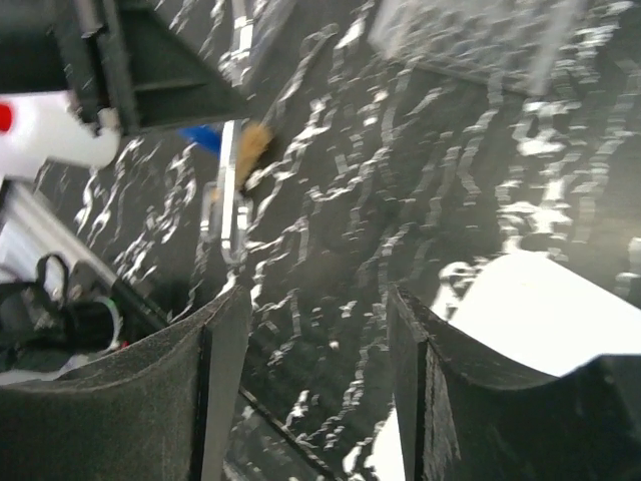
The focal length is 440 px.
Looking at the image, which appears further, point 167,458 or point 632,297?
point 632,297

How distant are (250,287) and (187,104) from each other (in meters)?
0.21

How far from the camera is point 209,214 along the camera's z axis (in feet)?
1.51

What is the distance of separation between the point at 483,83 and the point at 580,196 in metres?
0.11

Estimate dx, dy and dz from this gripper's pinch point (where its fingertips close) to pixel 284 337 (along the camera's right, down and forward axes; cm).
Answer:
(-3.1, 7.1, 25.7)

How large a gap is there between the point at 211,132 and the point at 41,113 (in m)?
0.20

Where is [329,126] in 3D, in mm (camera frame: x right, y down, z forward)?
(8, -103, 397)

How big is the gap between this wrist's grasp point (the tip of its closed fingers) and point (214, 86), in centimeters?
17.1

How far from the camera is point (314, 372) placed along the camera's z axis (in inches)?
15.29

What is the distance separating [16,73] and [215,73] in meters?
0.10

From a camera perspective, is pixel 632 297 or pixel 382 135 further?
pixel 382 135

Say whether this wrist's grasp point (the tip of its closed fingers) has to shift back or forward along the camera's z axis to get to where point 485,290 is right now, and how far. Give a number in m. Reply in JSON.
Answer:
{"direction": "forward", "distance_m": 0.161}

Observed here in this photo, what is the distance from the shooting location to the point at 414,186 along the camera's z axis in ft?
1.16

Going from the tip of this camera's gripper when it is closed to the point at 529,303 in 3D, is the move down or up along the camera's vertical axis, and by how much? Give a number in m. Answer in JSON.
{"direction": "down", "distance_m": 0.024}

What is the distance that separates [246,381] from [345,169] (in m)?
0.22

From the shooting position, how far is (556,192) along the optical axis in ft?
0.98

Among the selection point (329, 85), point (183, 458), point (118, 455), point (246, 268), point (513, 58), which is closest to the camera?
point (118, 455)

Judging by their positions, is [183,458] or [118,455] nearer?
[118,455]

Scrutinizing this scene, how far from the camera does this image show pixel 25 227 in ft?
2.12

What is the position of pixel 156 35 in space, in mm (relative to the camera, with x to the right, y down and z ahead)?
(-88, -110, 236)

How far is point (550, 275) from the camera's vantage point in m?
0.29

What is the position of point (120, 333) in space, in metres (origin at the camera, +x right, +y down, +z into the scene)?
(-0.230, 0.107, 0.508)

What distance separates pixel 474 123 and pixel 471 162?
0.03 meters

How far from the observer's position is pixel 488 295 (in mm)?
308

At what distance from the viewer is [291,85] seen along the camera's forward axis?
420 millimetres

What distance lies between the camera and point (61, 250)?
59.4 cm

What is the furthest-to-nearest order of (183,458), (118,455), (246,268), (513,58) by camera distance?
1. (246,268)
2. (513,58)
3. (183,458)
4. (118,455)
